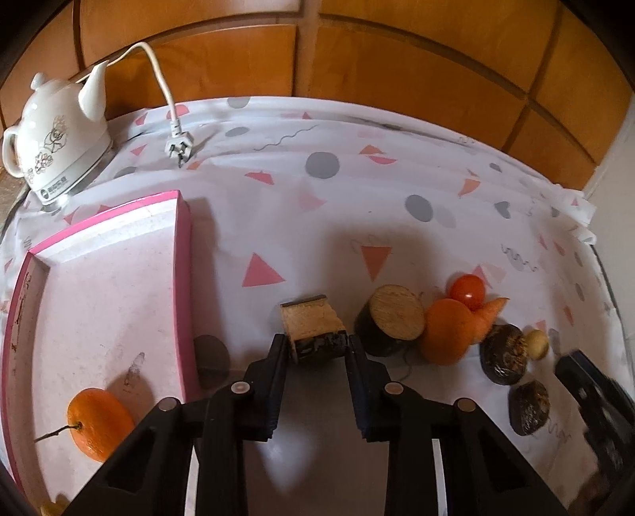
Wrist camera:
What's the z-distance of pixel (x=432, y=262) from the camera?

Approx. 0.177 metres

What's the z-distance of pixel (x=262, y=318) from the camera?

Approx. 0.133 metres

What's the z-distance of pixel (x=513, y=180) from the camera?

Approx. 0.284 metres

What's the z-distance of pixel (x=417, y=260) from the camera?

Approx. 0.176 metres

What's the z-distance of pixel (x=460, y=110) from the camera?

Approx. 0.264 metres

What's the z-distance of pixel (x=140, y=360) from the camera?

Approx. 0.107 metres

